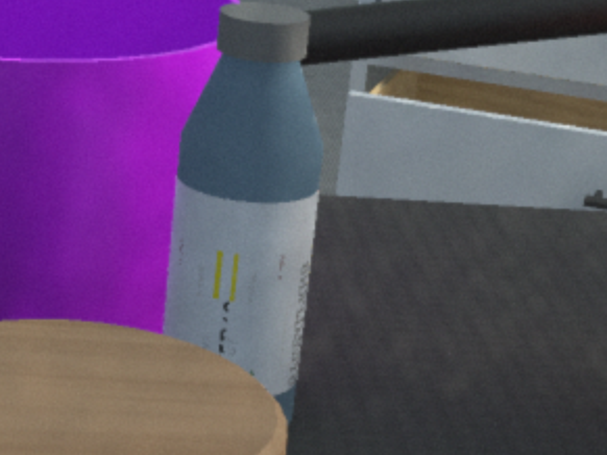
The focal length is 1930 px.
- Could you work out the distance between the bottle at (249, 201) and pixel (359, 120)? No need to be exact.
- Around 1308mm.
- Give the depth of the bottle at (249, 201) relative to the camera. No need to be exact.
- The camera is 640mm from the bottle at (249, 201).
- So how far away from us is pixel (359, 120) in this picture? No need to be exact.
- Its depth is about 1942mm.
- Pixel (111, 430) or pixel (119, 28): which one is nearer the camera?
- Pixel (111, 430), by the look of it.
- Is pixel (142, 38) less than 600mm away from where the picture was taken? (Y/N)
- N.
